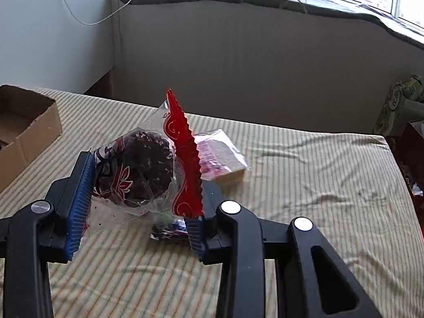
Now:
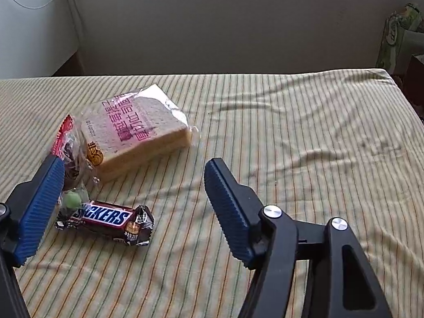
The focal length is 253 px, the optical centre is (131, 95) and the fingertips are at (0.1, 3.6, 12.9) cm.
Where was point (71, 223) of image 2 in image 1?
[165, 235]
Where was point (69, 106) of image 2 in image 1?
[130, 130]
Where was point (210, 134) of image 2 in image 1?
[256, 174]
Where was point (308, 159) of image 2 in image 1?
[322, 199]
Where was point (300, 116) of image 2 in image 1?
[318, 167]
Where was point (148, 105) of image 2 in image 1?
[218, 147]
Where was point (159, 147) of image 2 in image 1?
[225, 181]
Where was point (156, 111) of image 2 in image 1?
[224, 152]
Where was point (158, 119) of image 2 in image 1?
[225, 158]
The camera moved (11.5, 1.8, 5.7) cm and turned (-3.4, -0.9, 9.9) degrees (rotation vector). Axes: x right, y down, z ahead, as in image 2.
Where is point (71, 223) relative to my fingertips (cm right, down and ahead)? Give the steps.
Match in image 1: (165, 235)
Lens distortion: too large to triangulate
Depth by eye ≈ 19.0 cm
Right of the camera ≈ -5.2 cm
Down from the camera ≈ 10.8 cm
Offset = (right, down, depth) − fingertips = (-5.2, 10.8, 19.0) − (0.1, 3.6, 12.9) = (-5.3, 7.2, 6.1) cm
Would the fingertips close on that exact spot? no
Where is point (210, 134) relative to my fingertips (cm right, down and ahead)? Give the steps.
Match in image 1: (256, 174)
Lens distortion: too large to triangulate
Depth by eye ≈ 26.5 cm
Right of the camera ≈ 8.6 cm
Down from the camera ≈ 4.3 cm
Offset = (right, down, depth) − fingertips = (8.6, 4.3, 26.5) − (0.1, 3.6, 12.9) = (8.5, 0.7, 13.6) cm
Would the fingertips close on that exact spot? no
